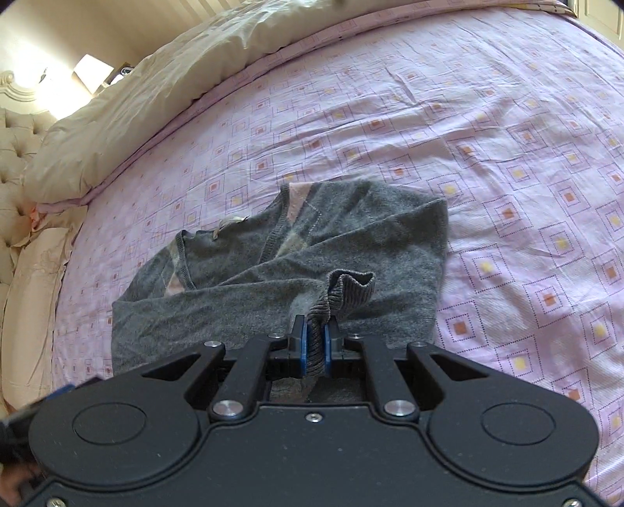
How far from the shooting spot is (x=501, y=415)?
4.7cm

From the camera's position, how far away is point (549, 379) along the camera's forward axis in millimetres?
158

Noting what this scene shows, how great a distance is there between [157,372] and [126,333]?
1.205 ft

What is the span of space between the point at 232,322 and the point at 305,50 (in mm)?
548

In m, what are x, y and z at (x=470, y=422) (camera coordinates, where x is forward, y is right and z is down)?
(0.047, 0.032, 0.035)

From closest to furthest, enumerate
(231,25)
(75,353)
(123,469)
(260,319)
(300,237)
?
1. (123,469)
2. (260,319)
3. (300,237)
4. (75,353)
5. (231,25)

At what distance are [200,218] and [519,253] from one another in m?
0.394

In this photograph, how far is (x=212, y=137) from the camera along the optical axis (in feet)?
1.620

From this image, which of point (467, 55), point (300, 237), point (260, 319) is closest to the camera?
point (260, 319)

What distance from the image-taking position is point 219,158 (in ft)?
1.450

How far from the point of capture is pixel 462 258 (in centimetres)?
23.0

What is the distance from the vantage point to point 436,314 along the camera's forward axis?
0.671 feet

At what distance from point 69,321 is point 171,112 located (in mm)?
553

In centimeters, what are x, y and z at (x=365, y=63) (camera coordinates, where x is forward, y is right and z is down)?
(41.4, 8.4, -32.8)

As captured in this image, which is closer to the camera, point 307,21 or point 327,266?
point 327,266

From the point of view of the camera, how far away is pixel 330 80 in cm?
42.6

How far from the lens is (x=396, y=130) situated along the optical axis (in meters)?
0.317

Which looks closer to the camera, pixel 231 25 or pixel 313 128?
pixel 313 128

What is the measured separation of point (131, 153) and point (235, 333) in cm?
64.3

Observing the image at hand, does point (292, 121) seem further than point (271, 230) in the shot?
Yes

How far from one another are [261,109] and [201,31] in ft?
2.221

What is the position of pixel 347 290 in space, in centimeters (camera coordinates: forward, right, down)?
(14.5, 1.6, 1.7)

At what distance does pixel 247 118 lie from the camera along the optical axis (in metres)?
0.470
